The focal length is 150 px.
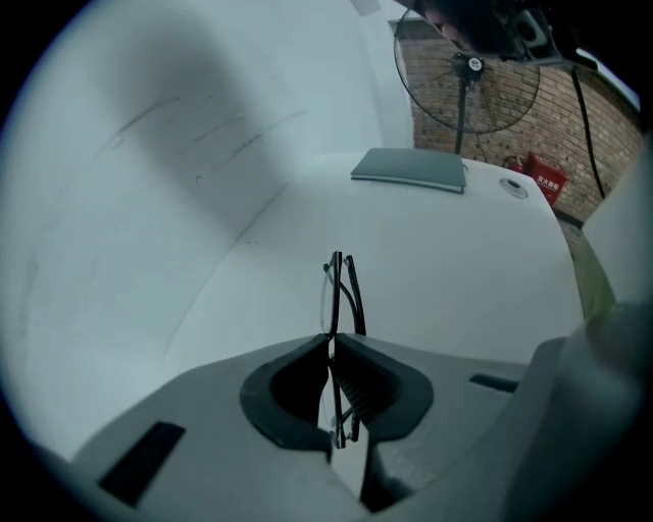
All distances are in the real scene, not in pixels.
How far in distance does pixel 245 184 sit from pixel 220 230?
0.365ft

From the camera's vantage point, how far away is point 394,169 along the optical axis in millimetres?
262

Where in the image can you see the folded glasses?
[336,295]

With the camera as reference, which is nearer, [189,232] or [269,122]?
[189,232]

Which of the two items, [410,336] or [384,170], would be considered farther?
[384,170]

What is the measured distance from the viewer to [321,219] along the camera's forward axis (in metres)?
0.247

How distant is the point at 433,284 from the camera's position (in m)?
0.145

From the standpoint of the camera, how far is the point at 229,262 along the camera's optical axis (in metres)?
0.260

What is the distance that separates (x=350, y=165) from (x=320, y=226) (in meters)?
0.208

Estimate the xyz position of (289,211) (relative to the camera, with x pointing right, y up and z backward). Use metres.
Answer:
(-0.077, 0.094, -0.289)

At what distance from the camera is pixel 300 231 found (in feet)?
0.806

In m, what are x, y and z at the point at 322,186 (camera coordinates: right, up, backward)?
(-0.011, 0.156, -0.309)

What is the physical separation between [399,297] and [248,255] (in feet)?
0.796

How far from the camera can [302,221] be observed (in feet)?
0.851

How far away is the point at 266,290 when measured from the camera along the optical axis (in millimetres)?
201

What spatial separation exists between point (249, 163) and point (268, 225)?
150mm

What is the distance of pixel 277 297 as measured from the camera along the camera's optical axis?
0.625 ft

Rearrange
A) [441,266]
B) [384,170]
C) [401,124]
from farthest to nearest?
[401,124] > [384,170] > [441,266]
